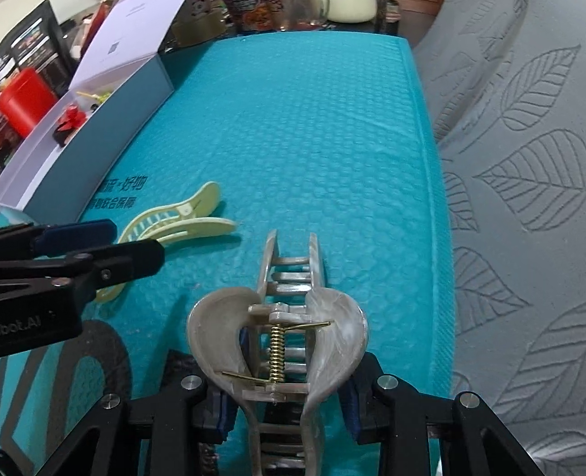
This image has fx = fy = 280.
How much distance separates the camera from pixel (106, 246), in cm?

From where the picture was taken, pixel (106, 246) is about 10.3 centimetres away.

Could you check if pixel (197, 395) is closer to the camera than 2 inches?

No

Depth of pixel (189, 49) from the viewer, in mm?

The camera is separated from pixel (189, 49) by 331 millimetres.

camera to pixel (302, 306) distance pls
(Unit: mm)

From where the picture was taken, pixel (302, 306) is about 86 millimetres away.

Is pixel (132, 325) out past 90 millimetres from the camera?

Yes

